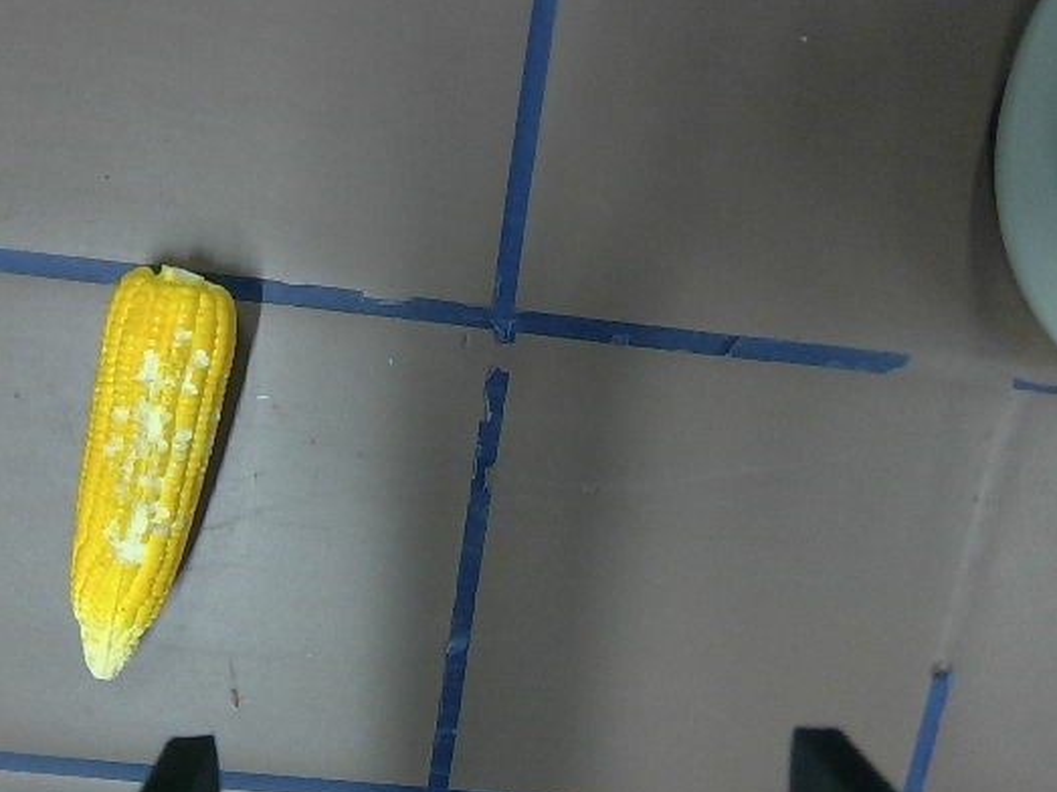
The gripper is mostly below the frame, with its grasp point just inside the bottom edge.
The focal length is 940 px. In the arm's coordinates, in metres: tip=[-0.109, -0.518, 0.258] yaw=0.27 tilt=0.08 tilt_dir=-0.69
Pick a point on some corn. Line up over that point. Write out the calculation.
Corn: at (168, 328)
Going straight down, the gripper lands at: (427, 441)
Gap right in the picture ~ -0.100 m
Gap up in the picture ~ 0.057 m
Picture right, in the arm's axes = (cos(yaw), sin(yaw)) = (cos(0.27), sin(0.27)) = (0.964, 0.267)
Picture up, in the arm's axes = (-sin(yaw), cos(yaw)) = (-0.267, 0.964)
Move = gap right * picture right + gap up * picture up = -0.100 * (0.964, 0.267) + 0.057 * (-0.267, 0.964) = (-0.112, 0.028) m
Target = tip + move = (-0.109, -0.518) + (-0.112, 0.028) = (-0.221, -0.490) m
Length of the move = sqrt((-0.112)**2 + 0.028**2) = 0.115 m
Lined up before the move (within 0.02 m)? 0.115 >= 0.02, so no
